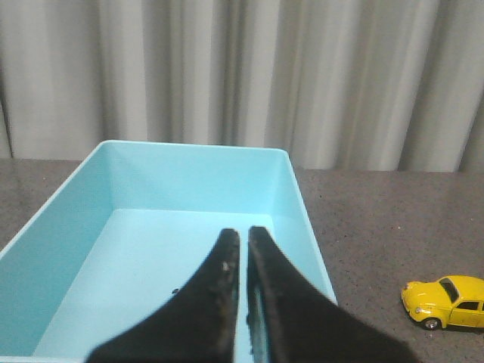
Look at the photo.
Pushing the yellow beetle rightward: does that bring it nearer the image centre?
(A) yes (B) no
B
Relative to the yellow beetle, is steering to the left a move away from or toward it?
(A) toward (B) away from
B
